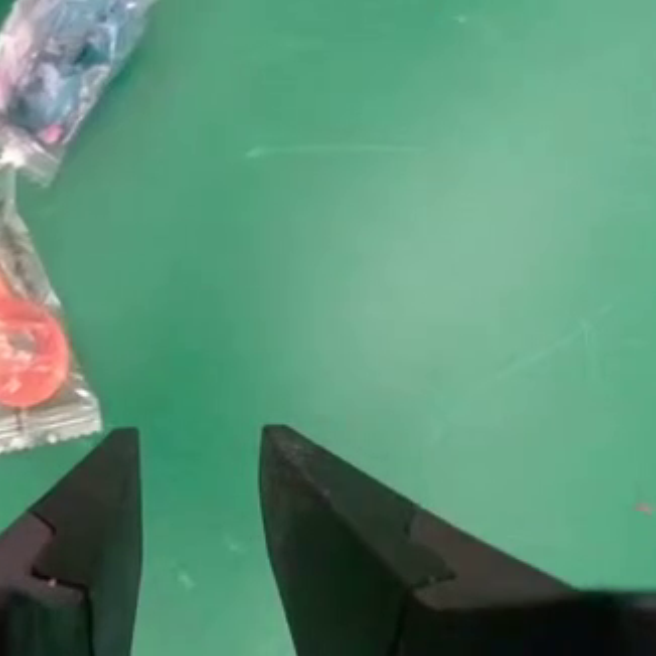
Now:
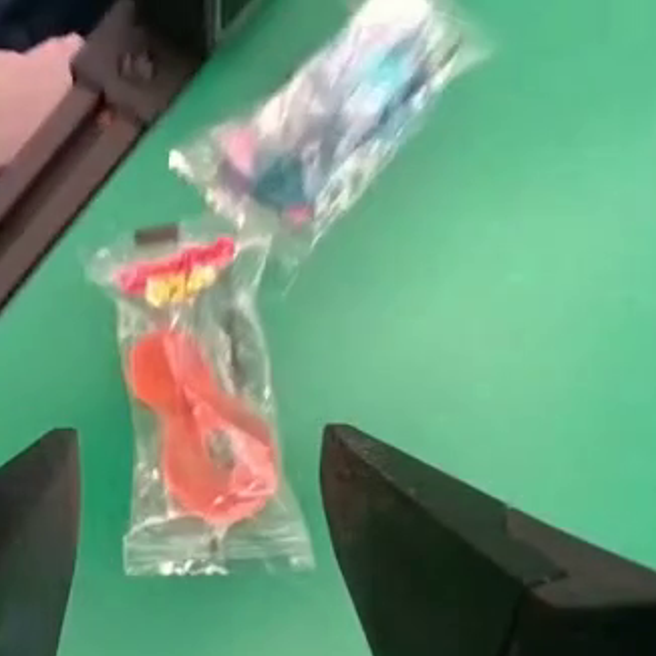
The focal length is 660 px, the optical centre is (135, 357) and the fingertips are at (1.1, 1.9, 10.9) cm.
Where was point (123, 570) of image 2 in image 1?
out of view
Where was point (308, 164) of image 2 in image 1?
[41, 91]
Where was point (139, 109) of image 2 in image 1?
out of view
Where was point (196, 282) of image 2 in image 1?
out of view
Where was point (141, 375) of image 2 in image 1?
out of view
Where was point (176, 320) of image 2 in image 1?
out of view
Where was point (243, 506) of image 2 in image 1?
[39, 389]
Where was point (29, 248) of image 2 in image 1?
out of view
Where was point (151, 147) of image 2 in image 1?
out of view
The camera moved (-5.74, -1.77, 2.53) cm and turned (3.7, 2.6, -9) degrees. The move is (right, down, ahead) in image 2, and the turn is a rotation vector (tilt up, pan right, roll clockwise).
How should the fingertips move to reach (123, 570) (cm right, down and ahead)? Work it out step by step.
Match in image 1: out of view, so can't triangulate
Depth ≈ 14.6 cm
Right of the camera = (x - centre x) * depth / focal length = (123 - 135) * 14.6 / 660 = -0.3 cm
Down from the camera = (y - centre y) * depth / focal length = (570 - 357) * 14.6 / 660 = 4.7 cm
From the fingertips = (right, down, depth) - fingertips = (-0.3, 4.7, 14.6) - (1.1, 1.9, 10.9) = (-1.4, 2.8, 3.7) cm
Between the fingers? no
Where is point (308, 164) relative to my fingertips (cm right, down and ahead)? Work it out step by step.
Match in image 1: (41, 91)
Lens distortion: small
Corrected for the turn = (41, 91) rotated by (-3.7, -2.6, 9) degrees = (52, 124)
Disparity in x = 52 - 308 = -256 px
Pixels from centre = 52 - 135 = -83 px
Depth = (focal length * move right - pixels from centre * move ahead) / disparity = (660 * (-5.74) - (-83) * 2.53) / (-256) = (-3788.4 - (-209.99)) / (-256) = -3578.41 / (-256) = 14.0 cm
Right of the camera = (x - centre x) * depth / focal length = (308 - 135) * 14.0 / 660 = 3.7 cm
Down from the camera = (y - centre y) * depth / focal length = (164 - 357) * 14.0 / 660 = -4.1 cm
From the fingertips = (right, down, depth) - fingertips = (3.7, -4.1, 14.0) - (1.1, 1.9, 10.9) = (2.6, -6.0, 3.1) cm
Between the fingers? no
